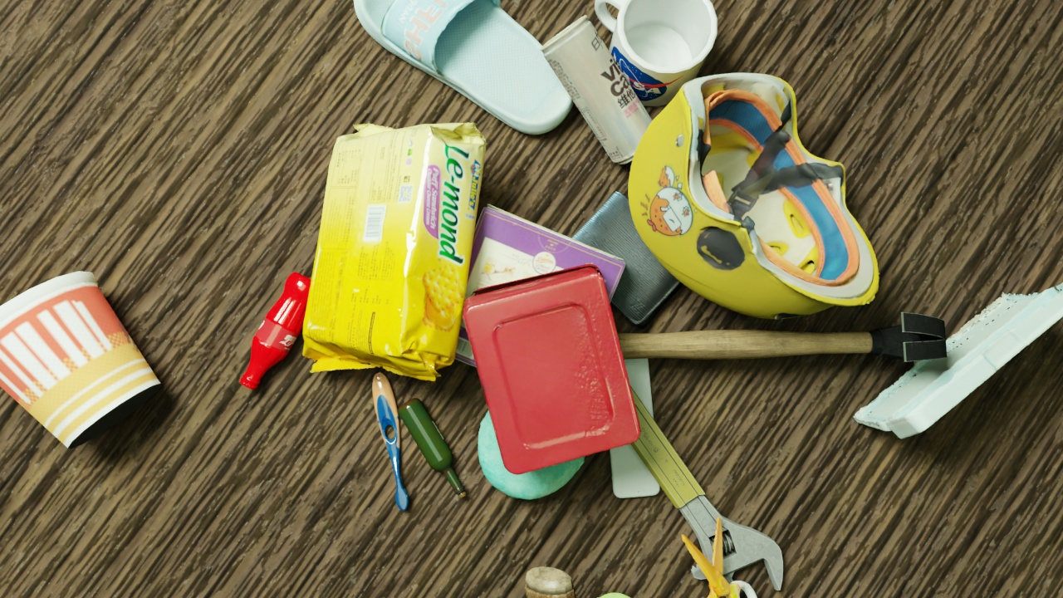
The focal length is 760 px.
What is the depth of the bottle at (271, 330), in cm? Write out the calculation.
Opposite edges: (309, 278), (246, 387)
Actual span ≈ 12.2 cm
Span in the image = sqrt((309 - 246)^2 + (387 - 278)^2) = 126 px
Depth = focal length * actual span / span in the image = 760 * 12.2 / 126 = 73.6 cm
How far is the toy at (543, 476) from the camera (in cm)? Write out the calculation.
Opposite edges: (480, 422), (579, 469)
Actual span ≈ 10.6 cm
Span in the image = sqrt((579 - 480)^2 + (469 - 422)^2) = 110 px
Depth = focal length * actual span / span in the image = 760 * 10.6 / 110 = 73.2 cm
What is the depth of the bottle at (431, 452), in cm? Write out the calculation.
Opposite edges: (406, 402), (464, 497)
Actual span ≈ 10.7 cm
Span in the image = sqrt((464 - 406)^2 + (497 - 402)^2) = 111 px
Depth = focal length * actual span / span in the image = 760 * 10.7 / 111 = 73.3 cm
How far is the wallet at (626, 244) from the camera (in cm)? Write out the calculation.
Opposite edges: (595, 212), (656, 309)
Actual span ≈ 11.3 cm
Span in the image = sqrt((656 - 595)^2 + (309 - 212)^2) = 115 px
Depth = focal length * actual span / span in the image = 760 * 11.3 / 115 = 74.7 cm
